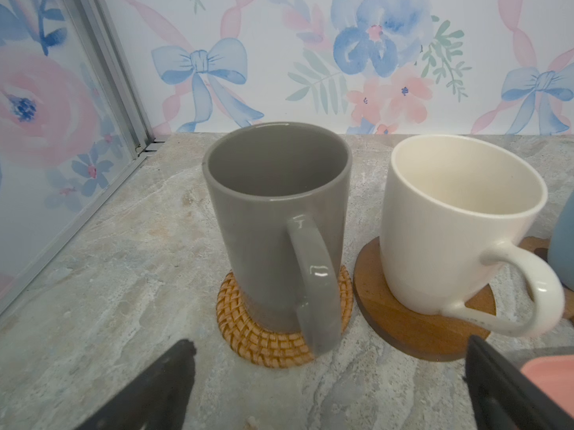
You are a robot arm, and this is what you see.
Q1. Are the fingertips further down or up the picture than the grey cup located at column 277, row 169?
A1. Down

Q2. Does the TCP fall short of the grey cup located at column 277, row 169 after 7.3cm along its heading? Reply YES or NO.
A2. YES

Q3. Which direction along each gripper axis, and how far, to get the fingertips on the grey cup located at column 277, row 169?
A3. Left 3.3cm, up 2.4cm and forward 10.4cm

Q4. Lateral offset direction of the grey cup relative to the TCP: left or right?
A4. Left

